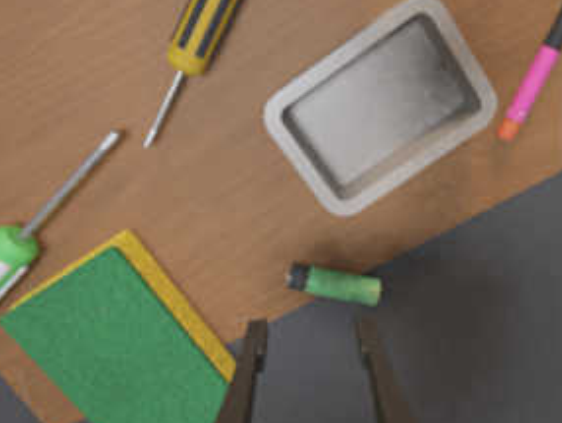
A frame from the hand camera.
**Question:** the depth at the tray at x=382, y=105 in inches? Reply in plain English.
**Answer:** Estimated at 11 in.

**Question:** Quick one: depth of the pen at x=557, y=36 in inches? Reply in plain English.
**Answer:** I'd say 10 in.

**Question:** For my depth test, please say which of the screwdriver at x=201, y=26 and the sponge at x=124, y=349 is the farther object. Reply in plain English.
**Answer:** The more distant is the sponge.

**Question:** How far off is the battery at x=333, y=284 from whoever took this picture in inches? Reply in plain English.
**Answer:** The camera is 11 in from the battery at x=333, y=284.

